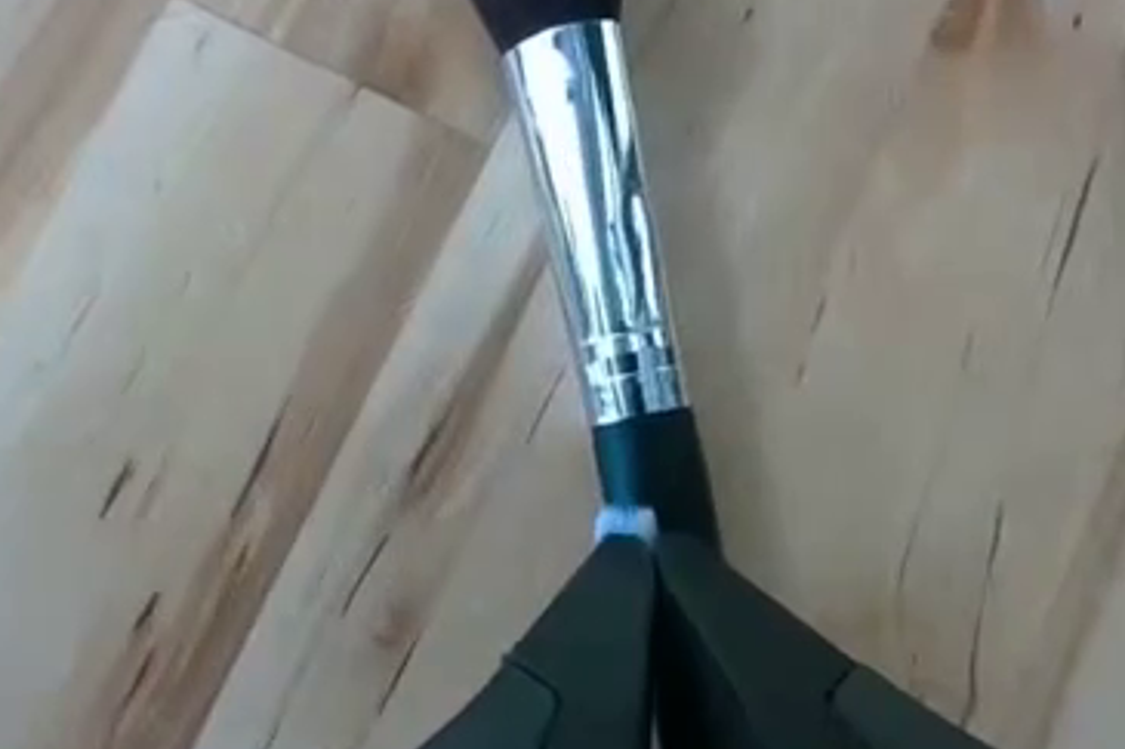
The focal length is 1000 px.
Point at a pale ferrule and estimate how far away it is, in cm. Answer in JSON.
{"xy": [568, 66], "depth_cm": 10.6}
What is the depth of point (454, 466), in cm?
11.0
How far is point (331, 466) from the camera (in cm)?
10.9
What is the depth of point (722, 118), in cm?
11.3
